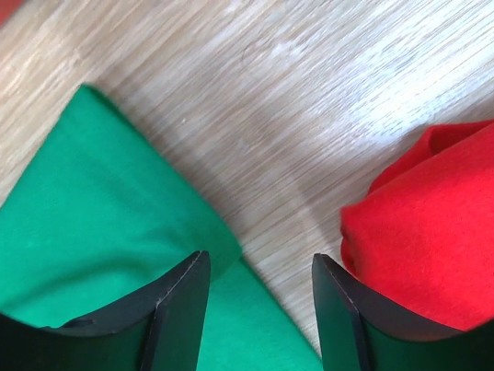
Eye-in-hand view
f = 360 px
**Do I correct left or right to get aligned with the green cloth at <99, 216>?**
Left.

**From the tips of the fingers, how far forward along the approach axis is the green cloth at <99, 216> (centimetres)? A rough figure will do.**
About 3 centimetres.

